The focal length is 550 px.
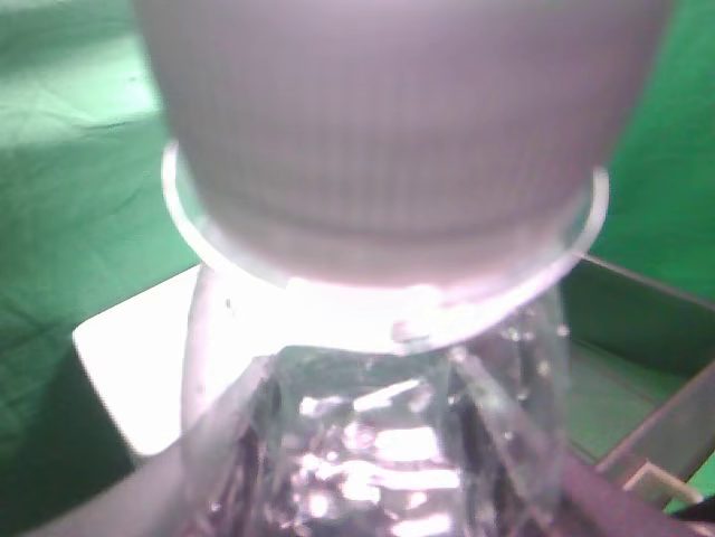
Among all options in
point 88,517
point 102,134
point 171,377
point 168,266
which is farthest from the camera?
point 168,266

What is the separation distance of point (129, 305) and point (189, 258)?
0.073 meters

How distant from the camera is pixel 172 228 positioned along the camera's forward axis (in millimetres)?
530

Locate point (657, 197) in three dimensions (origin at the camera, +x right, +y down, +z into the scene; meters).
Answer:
(0.313, -0.055, 0.580)

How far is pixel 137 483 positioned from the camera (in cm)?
7.0

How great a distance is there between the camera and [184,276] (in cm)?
53.4

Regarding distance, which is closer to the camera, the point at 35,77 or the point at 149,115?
the point at 35,77

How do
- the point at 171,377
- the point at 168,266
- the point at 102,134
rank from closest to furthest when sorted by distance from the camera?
the point at 171,377, the point at 102,134, the point at 168,266

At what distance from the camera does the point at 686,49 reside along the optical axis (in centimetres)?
48.4

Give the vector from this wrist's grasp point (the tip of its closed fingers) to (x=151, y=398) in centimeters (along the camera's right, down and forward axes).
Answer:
(-14.2, 6.9, 25.4)

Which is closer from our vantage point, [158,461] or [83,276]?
[158,461]

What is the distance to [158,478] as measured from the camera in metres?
0.071

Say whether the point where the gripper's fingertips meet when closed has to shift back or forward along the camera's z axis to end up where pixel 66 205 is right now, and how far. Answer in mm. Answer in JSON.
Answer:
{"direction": "forward", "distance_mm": 346}

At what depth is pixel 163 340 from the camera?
1.444ft

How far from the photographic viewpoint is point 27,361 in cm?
47.0

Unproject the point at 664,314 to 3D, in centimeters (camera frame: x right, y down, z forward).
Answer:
(22.4, 4.7, 40.6)

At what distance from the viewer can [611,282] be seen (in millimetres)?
421

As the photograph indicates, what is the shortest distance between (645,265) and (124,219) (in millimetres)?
562

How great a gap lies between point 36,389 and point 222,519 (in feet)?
1.621

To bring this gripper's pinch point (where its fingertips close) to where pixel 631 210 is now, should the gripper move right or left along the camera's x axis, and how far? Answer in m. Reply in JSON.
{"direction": "right", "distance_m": 0.300}

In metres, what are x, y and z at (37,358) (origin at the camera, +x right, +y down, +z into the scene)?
(-0.274, 0.093, 0.475)

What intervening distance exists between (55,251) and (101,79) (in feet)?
0.488

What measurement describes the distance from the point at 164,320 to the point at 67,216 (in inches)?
4.74

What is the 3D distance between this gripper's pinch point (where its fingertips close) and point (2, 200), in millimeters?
429

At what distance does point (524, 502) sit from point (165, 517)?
43mm

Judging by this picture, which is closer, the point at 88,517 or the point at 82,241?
the point at 88,517

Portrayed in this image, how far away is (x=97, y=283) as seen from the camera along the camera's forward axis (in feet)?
1.626
